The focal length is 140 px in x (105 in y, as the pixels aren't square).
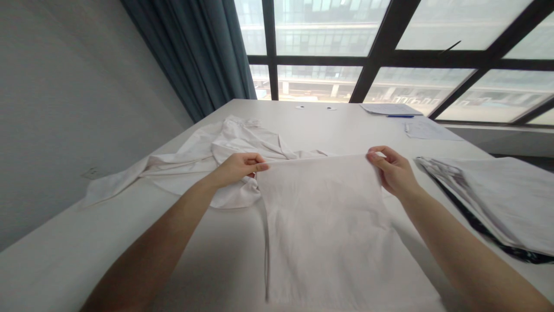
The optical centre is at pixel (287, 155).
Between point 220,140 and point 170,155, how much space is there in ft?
0.549

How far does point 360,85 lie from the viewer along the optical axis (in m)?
1.160

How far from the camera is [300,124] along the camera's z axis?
662mm

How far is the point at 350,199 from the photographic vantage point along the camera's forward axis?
261 millimetres

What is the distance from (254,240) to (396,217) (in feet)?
0.991

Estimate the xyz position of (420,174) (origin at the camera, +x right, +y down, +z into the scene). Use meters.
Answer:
(0.417, 0.078, 0.425)

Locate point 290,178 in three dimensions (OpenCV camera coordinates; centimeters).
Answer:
(0.4, 6.1, 27.1)

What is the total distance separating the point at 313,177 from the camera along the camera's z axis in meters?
0.266

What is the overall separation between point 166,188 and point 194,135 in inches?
11.58

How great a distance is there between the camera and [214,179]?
236mm

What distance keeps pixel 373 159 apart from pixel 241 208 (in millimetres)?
320

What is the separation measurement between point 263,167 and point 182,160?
12.90 inches

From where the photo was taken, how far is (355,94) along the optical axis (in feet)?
4.031

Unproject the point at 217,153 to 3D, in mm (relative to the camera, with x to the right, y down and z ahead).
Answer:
(-230, -11, 440)

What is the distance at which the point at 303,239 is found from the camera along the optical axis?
0.248 metres

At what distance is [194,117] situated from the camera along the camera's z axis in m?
1.302

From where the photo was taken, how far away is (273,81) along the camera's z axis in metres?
1.225
